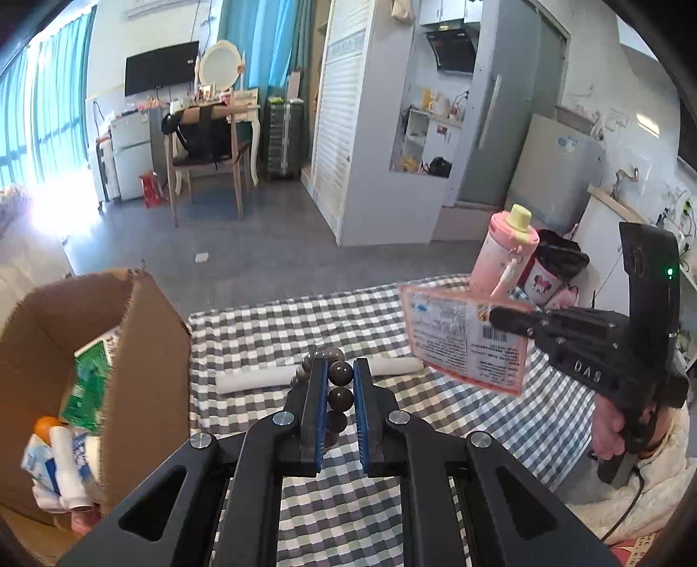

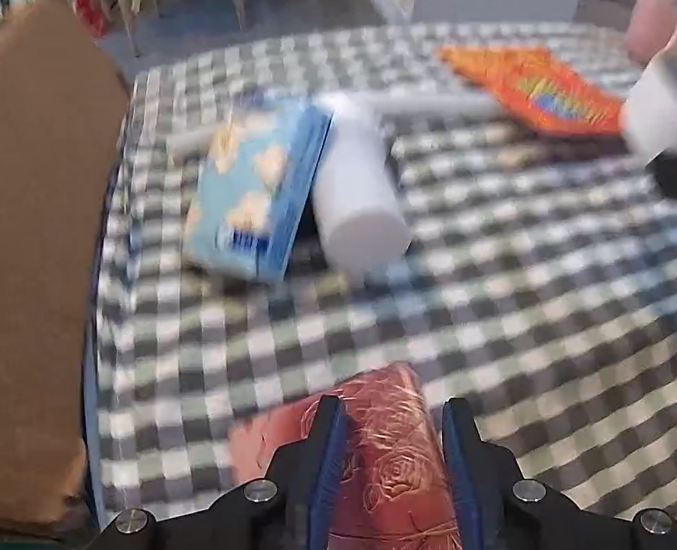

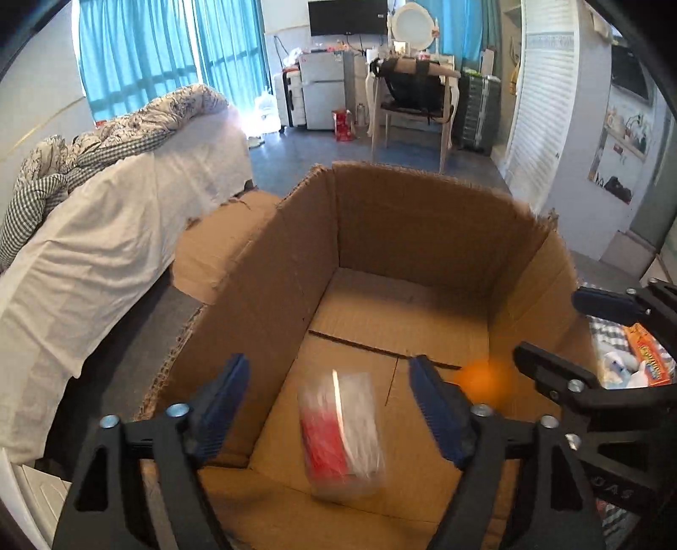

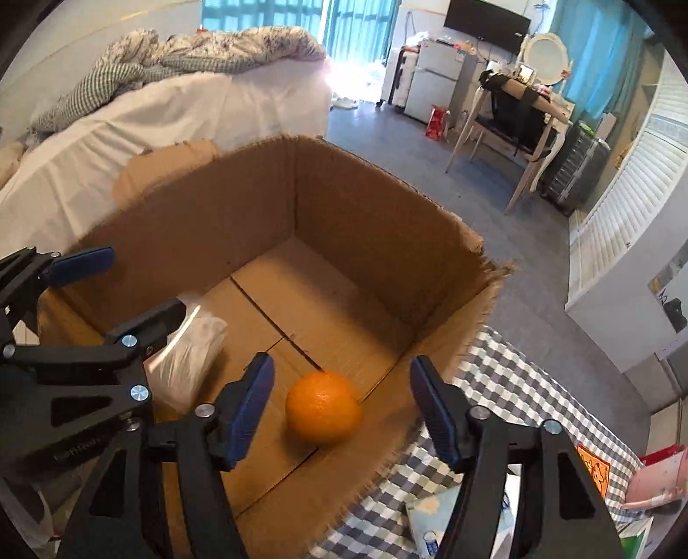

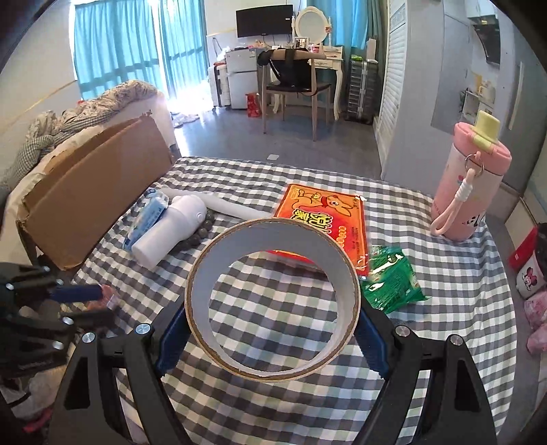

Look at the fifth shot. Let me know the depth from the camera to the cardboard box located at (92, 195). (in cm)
21

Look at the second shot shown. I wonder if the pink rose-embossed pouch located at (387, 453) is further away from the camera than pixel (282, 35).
No

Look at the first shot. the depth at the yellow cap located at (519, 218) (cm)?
31

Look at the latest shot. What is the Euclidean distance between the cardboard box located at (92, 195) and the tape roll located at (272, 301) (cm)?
27

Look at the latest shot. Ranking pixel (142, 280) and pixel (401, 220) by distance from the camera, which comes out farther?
pixel (401, 220)

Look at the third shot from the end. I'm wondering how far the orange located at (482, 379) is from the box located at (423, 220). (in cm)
17

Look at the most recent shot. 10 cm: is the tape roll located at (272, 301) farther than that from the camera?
Yes

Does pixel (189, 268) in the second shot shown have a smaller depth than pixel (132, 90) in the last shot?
Yes

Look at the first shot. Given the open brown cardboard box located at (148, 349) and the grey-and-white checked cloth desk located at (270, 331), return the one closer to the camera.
open brown cardboard box

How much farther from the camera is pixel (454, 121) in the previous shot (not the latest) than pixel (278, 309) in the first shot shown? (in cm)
158

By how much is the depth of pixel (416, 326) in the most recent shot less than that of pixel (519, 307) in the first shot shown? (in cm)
3

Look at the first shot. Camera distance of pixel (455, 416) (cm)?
25

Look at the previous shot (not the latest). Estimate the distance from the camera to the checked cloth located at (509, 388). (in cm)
23

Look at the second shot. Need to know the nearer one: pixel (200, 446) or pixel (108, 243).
pixel (200, 446)

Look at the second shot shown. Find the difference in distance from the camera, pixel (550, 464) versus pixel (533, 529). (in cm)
7

